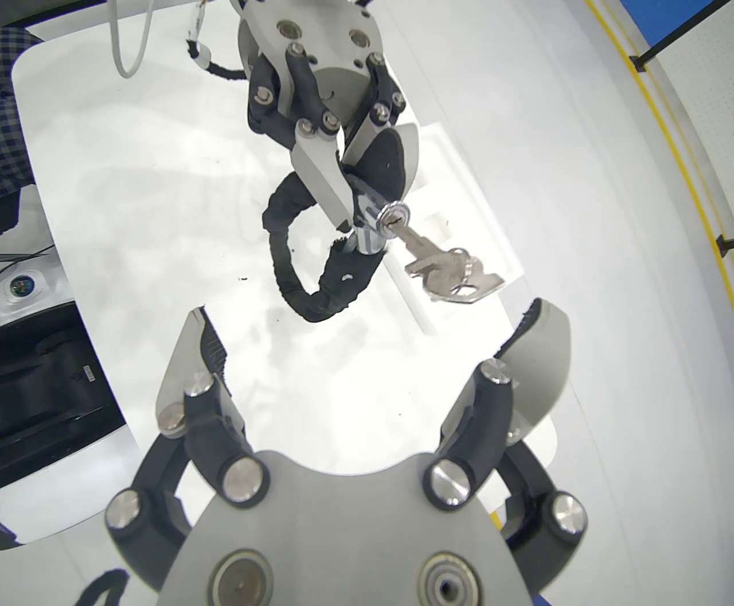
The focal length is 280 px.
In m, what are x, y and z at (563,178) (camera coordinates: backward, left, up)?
(-1.410, -1.120, 0.603)

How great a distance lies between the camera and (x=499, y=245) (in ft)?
1.534

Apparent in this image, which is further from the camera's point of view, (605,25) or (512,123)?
(605,25)

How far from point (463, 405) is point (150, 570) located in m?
0.083

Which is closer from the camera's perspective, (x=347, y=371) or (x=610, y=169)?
(x=347, y=371)

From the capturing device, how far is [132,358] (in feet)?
1.154

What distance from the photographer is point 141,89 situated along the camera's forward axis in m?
0.392

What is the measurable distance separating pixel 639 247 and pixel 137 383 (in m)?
2.300

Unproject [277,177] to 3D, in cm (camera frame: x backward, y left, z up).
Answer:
(-42.8, 12.8, 17.8)

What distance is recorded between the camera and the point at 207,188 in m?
0.399

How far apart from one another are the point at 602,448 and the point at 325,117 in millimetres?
1873

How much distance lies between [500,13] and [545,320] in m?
2.341

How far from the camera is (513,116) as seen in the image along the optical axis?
138.9cm

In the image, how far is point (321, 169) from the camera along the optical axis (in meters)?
0.131

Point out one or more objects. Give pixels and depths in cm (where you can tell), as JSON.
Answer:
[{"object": "black cable", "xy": [279, 252]}, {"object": "keyhole", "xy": [392, 217], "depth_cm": 12.8}]

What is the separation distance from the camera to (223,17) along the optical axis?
17.25 inches

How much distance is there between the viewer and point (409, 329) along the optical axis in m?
0.454

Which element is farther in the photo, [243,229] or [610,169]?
[610,169]
